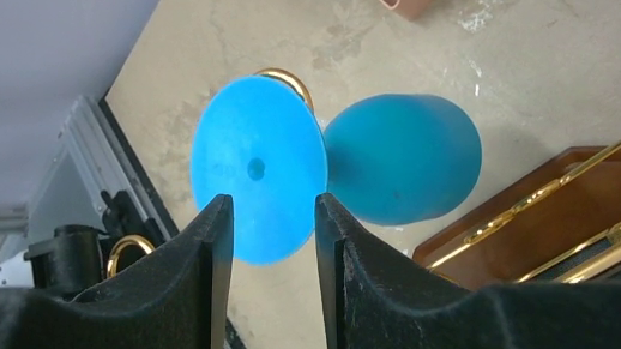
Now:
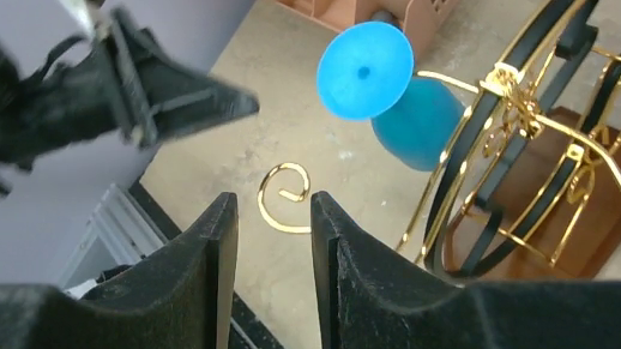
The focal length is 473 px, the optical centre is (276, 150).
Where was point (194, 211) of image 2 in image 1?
[156, 148]
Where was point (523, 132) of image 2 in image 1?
hidden
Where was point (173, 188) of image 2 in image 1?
[136, 115]
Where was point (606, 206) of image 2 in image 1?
out of view
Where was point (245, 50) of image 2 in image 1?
out of view
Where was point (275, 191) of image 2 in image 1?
hidden
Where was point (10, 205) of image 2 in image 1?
out of view
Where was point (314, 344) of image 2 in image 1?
[261, 331]
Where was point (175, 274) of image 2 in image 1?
on the gripper
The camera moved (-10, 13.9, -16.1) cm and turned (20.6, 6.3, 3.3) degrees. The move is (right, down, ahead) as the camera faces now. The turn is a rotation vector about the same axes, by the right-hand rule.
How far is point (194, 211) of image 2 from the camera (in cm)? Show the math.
In image 1: (156, 148)
Lens distortion: small
With the camera's turn undone = (156, 148) rotated by (-20.6, -6.3, -3.3) degrees = (93, 339)
Disparity in y = 339 - 211 = 128 px
Pixels from centre = 339 - 150 = 189 px
Depth = (focal length × move down - pixels from centre × move ahead) / disparity = (473 × 13.9 - 189 × (-16.1)) / 128 = (6574.7 - (-3042.9)) / 128 = 9617.6 / 128 = 75.1 cm
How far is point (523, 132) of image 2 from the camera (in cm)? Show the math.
In image 1: hidden, so can't triangulate
Estimated depth ≈ 33.0 cm
